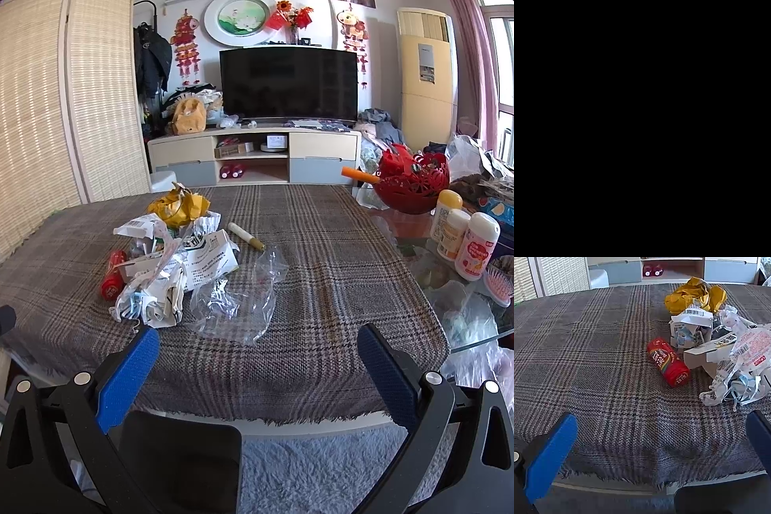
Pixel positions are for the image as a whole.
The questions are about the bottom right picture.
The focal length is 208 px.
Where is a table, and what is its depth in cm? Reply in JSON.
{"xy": [535, 352], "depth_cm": 37.4}
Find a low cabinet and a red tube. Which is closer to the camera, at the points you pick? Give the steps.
Low cabinet: at (673, 258), depth: about 153.0 cm
Red tube: at (667, 362), depth: about 30.0 cm
Comparison: 30.0 < 153.0
Answer: red tube
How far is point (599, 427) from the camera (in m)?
0.24
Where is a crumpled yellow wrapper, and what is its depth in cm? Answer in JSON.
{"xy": [693, 298], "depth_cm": 38.7}
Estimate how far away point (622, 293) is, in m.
0.60
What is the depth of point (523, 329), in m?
0.46
